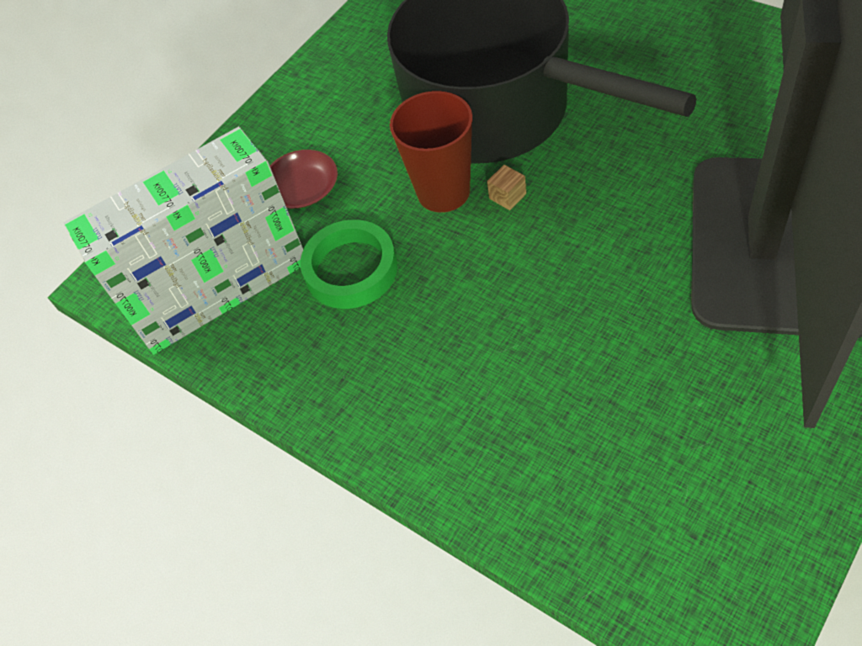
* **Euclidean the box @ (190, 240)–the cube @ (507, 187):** 33.6 centimeters
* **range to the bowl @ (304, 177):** 106.3 centimeters
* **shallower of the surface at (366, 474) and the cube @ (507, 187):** the surface at (366, 474)
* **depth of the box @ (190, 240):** 87.6 centimeters
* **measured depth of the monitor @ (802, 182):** 80.4 centimeters
